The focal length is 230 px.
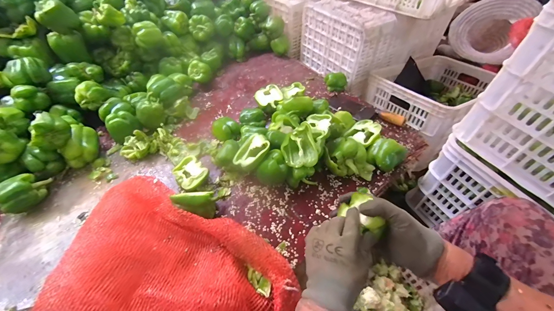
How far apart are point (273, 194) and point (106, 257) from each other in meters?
0.363

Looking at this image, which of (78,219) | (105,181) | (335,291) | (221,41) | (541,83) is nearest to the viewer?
(335,291)

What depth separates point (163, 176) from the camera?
0.628 metres

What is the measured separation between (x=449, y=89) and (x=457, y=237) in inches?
35.57

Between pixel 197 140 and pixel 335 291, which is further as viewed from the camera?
pixel 197 140

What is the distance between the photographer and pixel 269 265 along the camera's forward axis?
18.12 inches

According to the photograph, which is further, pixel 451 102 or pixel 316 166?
pixel 451 102

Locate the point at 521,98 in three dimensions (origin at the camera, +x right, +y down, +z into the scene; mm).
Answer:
(444, -104, 422)

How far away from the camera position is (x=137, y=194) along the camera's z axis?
0.511m

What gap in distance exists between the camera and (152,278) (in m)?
0.453

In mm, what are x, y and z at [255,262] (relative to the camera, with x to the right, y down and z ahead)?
(-43, 213, 461)

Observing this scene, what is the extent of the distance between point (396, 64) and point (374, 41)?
0.237 metres

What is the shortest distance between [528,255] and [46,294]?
776 mm

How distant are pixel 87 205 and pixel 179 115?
367mm

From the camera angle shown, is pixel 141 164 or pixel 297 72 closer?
pixel 141 164

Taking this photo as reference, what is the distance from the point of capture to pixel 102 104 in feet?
2.349

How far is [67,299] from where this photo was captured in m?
0.382

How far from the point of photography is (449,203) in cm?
63.0

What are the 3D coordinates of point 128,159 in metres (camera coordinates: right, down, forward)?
(-0.429, 0.012, 0.671)

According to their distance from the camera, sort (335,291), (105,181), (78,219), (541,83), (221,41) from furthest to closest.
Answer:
(221,41) → (105,181) → (78,219) → (541,83) → (335,291)

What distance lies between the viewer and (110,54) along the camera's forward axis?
0.885m

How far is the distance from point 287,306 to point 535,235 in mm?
422

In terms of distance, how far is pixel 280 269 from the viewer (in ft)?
1.511
